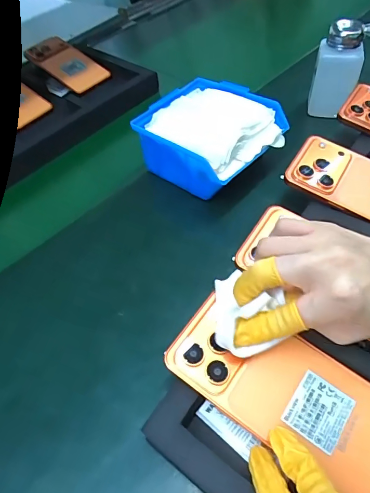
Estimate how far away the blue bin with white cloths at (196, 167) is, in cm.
42.3
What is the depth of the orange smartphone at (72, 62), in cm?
62.1
